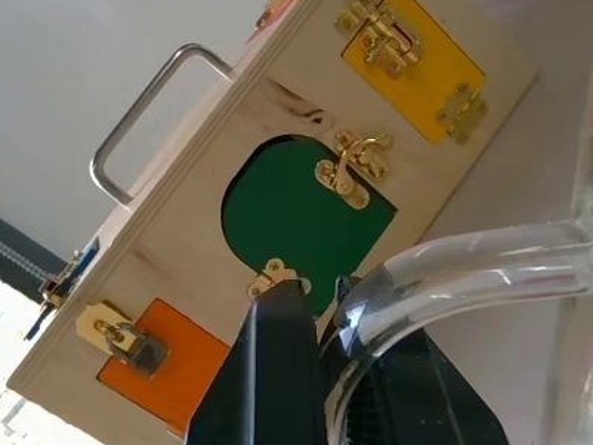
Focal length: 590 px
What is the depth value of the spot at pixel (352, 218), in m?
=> Approximately 0.279 metres.
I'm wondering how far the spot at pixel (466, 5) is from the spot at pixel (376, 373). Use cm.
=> About 27.1 centimetres.
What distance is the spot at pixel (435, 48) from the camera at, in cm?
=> It's roughly 29.3 centimetres from the lens.
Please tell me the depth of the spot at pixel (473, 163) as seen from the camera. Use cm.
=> I'd say 30.4 centimetres.
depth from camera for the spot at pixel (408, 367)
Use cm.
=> 7.1 centimetres from the camera.
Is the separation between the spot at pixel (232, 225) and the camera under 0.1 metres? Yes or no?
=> No
